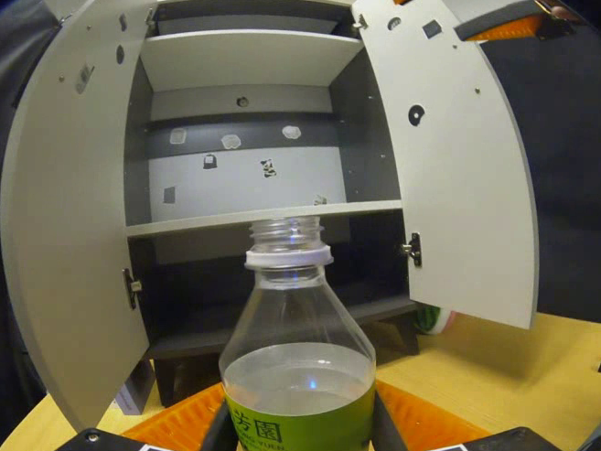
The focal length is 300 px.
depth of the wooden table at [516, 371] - 33 cm
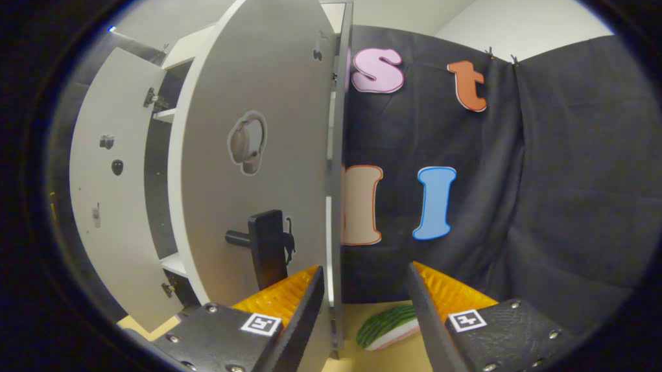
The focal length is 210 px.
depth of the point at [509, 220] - 64 cm
